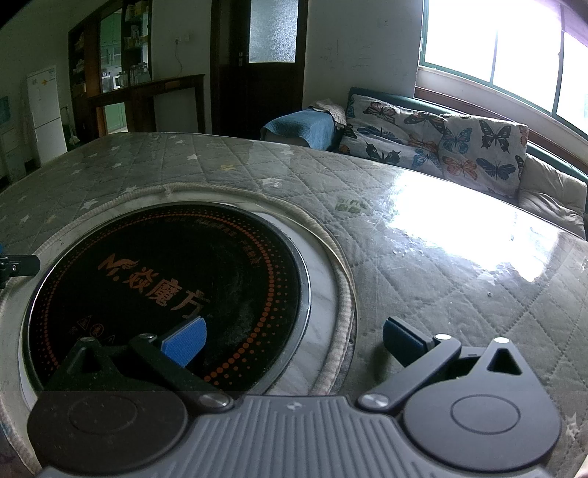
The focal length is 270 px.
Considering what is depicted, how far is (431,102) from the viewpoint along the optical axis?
160.5 cm

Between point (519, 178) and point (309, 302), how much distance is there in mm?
1753

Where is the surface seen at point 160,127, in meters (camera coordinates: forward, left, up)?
(2.393, 1.394, 1.327)

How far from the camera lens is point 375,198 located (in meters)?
0.30

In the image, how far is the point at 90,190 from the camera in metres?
0.30

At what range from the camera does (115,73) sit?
10.428ft

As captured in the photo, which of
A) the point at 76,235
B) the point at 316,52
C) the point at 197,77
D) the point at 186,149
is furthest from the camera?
the point at 197,77

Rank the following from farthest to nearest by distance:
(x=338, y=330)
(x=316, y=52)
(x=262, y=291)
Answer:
(x=316, y=52)
(x=262, y=291)
(x=338, y=330)

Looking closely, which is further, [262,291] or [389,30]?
[389,30]

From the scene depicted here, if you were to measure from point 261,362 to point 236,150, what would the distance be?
1.188 feet

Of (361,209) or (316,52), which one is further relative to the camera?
(316,52)

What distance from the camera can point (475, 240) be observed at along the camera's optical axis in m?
0.25

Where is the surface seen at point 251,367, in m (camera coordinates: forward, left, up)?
(0.141, 0.023, -0.063)

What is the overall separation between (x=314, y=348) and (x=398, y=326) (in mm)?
59

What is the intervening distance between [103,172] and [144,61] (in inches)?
130.17

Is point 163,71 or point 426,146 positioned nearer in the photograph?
point 426,146

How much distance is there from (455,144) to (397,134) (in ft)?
1.16

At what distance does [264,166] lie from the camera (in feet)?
1.18

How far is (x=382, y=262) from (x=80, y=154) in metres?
0.67

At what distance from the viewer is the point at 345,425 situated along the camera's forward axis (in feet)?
0.17

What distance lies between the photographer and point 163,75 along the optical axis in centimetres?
206.1

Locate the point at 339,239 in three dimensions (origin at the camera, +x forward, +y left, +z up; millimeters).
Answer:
(234, -39, 13)

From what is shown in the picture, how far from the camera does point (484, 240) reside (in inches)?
9.91
